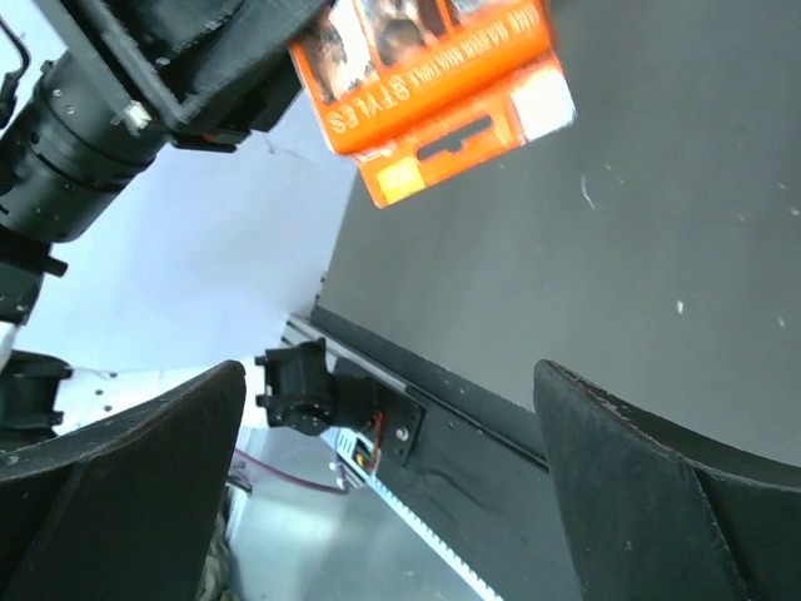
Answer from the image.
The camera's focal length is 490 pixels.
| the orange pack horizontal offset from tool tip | 1.4 centimeters right |
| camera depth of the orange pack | 18.7 centimeters |
